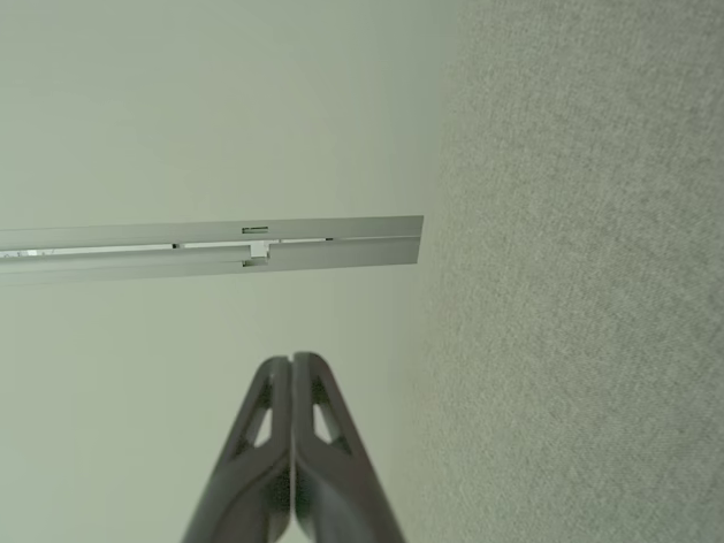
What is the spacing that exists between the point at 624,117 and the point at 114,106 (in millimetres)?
635

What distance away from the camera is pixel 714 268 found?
0.170 metres

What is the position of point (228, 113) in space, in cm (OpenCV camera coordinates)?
(-16.7, -19.6, 71.2)

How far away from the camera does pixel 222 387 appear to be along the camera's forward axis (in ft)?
2.933

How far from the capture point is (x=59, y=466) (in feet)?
2.956

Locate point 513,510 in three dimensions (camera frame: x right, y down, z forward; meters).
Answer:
(0.072, 0.115, 0.276)

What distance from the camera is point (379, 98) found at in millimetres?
739

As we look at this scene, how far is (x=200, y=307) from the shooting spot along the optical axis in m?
0.825

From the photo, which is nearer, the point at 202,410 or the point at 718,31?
the point at 718,31

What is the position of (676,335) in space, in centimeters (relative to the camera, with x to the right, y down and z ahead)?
(9.2, 2.0, 18.2)

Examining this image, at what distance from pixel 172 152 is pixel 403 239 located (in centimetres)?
33.9

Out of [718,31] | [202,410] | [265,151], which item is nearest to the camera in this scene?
[718,31]

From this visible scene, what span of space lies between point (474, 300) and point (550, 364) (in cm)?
8.4

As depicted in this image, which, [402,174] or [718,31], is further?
[402,174]

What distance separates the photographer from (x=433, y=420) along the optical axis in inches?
15.80

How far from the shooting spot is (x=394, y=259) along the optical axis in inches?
33.36

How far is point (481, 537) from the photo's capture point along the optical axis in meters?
0.314

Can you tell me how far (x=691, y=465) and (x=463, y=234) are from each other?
7.50 inches

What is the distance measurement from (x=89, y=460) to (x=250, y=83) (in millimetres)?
681

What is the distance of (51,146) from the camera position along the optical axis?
68.9 centimetres

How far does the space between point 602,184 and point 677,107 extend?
3.9cm

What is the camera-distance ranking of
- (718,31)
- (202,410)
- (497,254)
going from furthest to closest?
(202,410) > (497,254) > (718,31)
